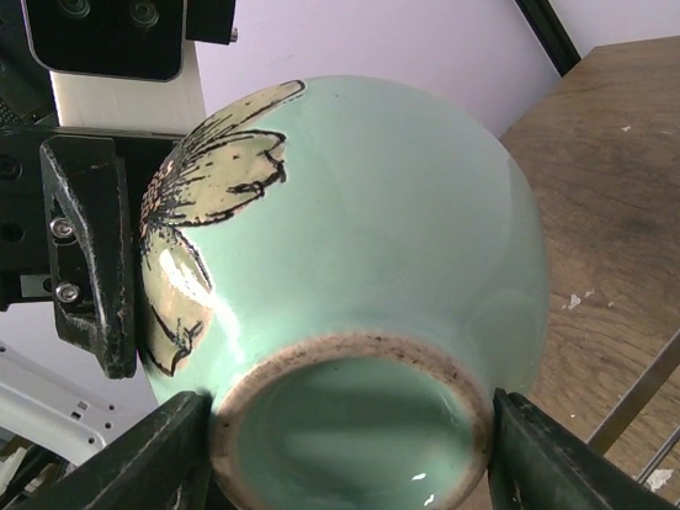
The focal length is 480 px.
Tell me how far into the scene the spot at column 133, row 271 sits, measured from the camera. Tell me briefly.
About 11.2 cm from the camera.
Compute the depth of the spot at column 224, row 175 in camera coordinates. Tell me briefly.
The spot at column 224, row 175 sits about 10.3 cm away.
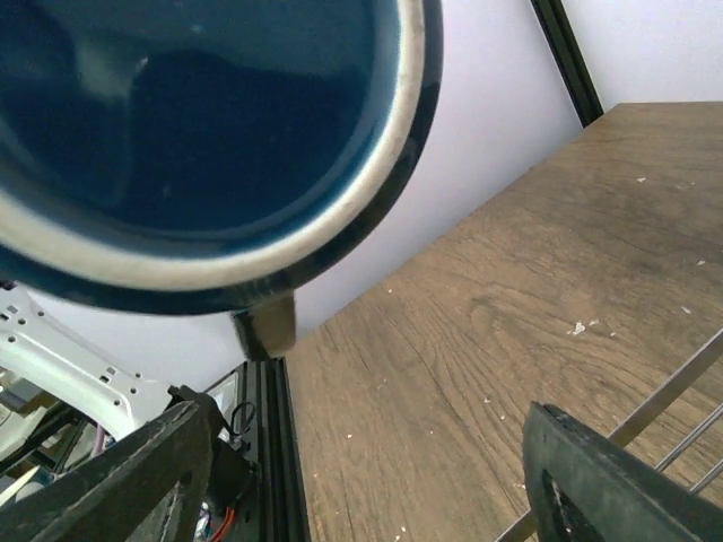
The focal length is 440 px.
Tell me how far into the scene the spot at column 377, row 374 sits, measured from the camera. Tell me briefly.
About 55.5 cm from the camera.
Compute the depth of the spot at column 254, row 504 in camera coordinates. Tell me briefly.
The spot at column 254, row 504 sits about 47.8 cm away.
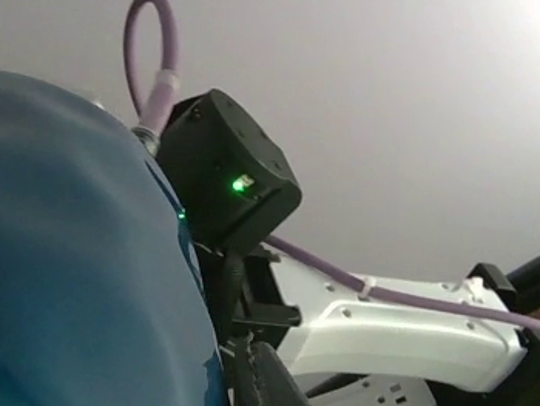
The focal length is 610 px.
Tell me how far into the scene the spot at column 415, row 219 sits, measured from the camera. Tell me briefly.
About 77.2 cm from the camera.
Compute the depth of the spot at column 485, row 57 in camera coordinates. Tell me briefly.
The spot at column 485, row 57 sits about 69.4 cm away.
